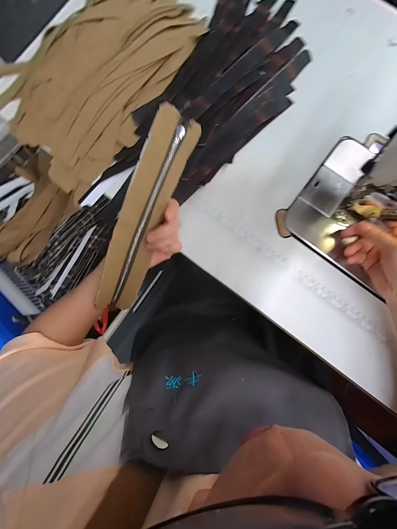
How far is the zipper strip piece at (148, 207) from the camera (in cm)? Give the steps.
Edges: (178, 110), (99, 311)
Physical span ≈ 26.8 cm
Span in pixels = √((178 - 99)² + (311 - 110)²) = 216 px
Focal length ≈ 210 px
Distance = focal length · physical span / span in pixels = 210 · 26.8 / 216 = 26.1 cm
